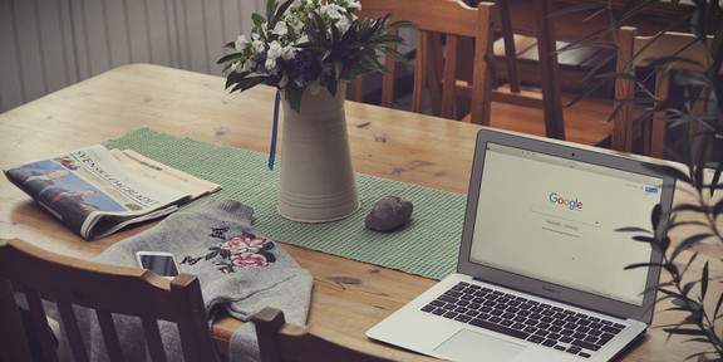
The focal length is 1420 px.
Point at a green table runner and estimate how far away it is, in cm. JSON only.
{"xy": [329, 236], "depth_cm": 235.4}
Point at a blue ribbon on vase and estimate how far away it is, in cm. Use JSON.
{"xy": [274, 131], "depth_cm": 248.9}
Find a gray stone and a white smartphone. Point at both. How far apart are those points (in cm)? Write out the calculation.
Gray stone: pixel (389, 214), depth ≈ 234.5 cm
White smartphone: pixel (158, 263), depth ≈ 224.2 cm
Offset across the image ≈ 37.4 cm
Depth offset = 234.5 - 224.2 = 10.3 cm
Straight-line distance = √(offset across the image² + depth offset²) = √(37.4² + 10.3²) = 38.8 cm
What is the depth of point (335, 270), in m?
2.243
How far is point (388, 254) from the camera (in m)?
2.285
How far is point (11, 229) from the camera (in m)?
2.403
